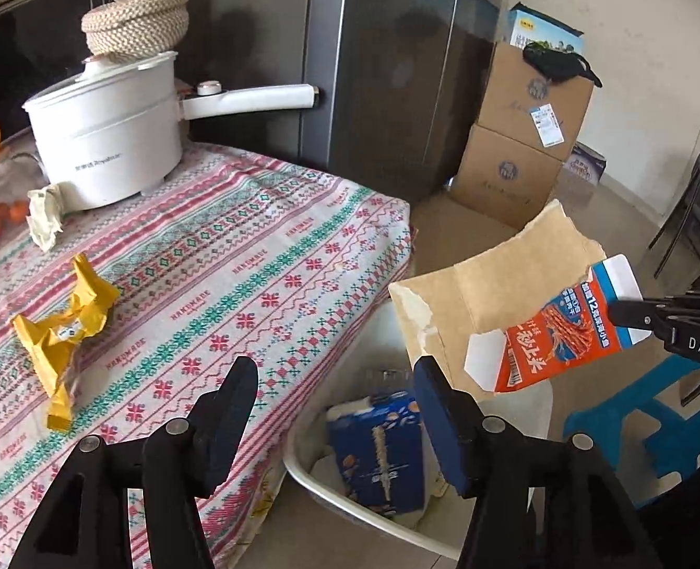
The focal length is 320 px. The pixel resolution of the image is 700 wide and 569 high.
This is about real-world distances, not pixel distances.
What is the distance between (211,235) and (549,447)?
1.034ft

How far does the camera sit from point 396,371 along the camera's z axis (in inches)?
14.61

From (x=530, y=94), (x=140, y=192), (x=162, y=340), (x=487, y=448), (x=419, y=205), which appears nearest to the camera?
(x=487, y=448)

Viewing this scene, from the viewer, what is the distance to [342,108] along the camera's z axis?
0.450m

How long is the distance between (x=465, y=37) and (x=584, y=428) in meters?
0.976

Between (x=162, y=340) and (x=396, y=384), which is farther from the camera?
(x=396, y=384)

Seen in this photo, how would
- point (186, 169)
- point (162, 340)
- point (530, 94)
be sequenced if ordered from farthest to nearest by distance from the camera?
point (530, 94), point (186, 169), point (162, 340)

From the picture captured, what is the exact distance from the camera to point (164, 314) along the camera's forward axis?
0.226 m

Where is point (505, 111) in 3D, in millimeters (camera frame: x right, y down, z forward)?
(477, -519, 786)

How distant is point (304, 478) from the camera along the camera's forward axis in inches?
7.75

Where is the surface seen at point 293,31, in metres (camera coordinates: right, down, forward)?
(-0.085, -0.400, 0.383)

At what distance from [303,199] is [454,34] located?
66.4 centimetres

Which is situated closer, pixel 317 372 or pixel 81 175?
pixel 317 372

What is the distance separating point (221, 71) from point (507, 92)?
782 mm

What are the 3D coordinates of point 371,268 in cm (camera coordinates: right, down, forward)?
(1.9, -1.4, 27.7)

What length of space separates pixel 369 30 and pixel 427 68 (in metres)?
0.256

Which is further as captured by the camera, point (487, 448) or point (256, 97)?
point (256, 97)

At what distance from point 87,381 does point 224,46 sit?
0.634m

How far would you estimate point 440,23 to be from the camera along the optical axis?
1.718ft

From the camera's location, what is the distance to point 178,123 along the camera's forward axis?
13.83 inches

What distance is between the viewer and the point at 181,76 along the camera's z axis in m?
0.599

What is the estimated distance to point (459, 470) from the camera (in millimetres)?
63

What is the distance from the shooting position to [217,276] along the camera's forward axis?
0.858 feet
